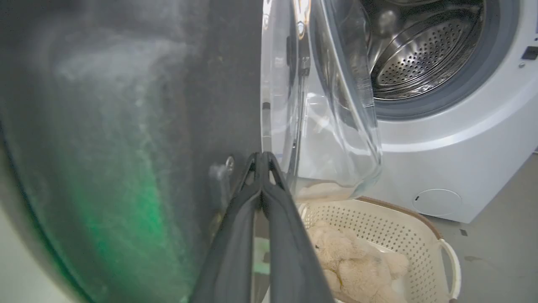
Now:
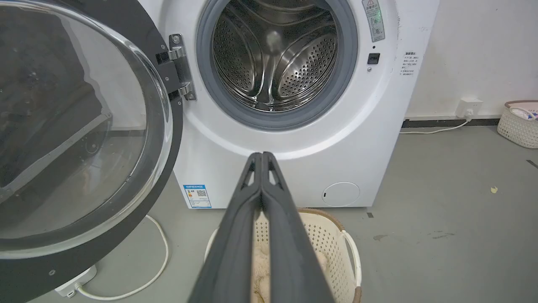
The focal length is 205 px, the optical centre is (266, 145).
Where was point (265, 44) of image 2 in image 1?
[376, 24]
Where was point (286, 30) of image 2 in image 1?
[403, 11]
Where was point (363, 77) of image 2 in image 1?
[511, 73]
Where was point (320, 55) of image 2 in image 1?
[439, 43]
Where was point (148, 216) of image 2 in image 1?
hidden
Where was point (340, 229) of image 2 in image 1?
[438, 237]
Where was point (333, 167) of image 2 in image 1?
[438, 170]
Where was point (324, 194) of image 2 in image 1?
[416, 198]
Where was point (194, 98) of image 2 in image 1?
[306, 74]
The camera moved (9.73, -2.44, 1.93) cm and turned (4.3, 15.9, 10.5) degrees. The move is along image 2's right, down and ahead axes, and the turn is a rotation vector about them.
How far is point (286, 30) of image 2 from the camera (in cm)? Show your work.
Same point in image 1: (403, 11)
Lens distortion: too large to triangulate
Depth ≈ 70.8 cm
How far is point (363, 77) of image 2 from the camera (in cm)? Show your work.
Same point in image 1: (511, 73)
Lens distortion: too large to triangulate
Depth ≈ 44.5 cm
